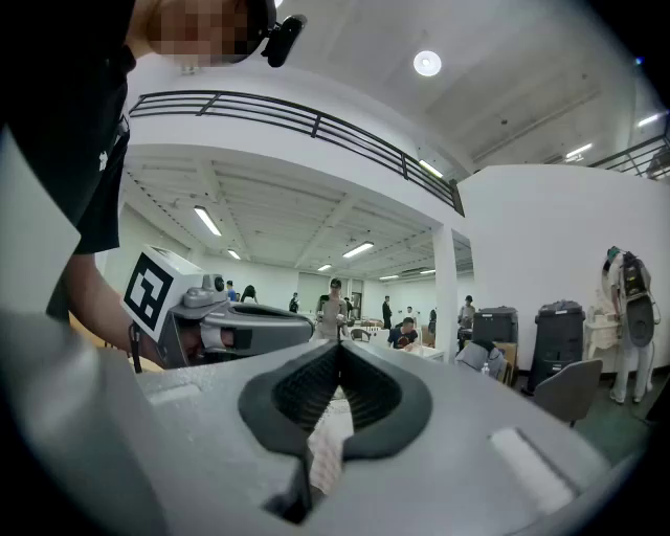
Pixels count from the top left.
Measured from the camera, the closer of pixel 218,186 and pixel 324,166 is pixel 324,166.
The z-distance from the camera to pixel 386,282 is 19 feet.
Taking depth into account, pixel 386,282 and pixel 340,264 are 7 feet apart.
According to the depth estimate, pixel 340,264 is 17 feet from the camera.
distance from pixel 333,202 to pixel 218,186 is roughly 6 feet
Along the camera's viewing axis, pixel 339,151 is 5 feet out.
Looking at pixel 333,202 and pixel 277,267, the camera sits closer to pixel 333,202.
